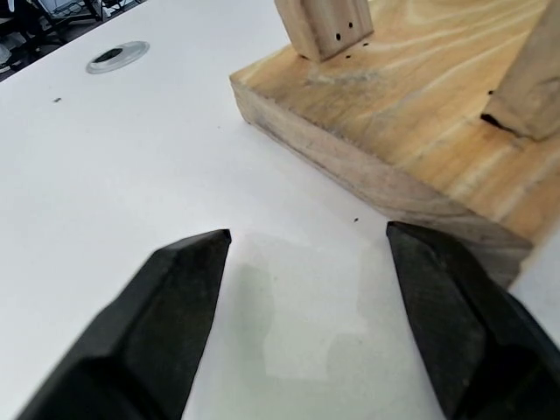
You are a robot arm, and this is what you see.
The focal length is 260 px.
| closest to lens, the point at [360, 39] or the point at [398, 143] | point at [398, 143] |
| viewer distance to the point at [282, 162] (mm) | 149 |
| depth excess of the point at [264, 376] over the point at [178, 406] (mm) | 24 |
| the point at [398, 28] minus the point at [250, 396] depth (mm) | 67 |
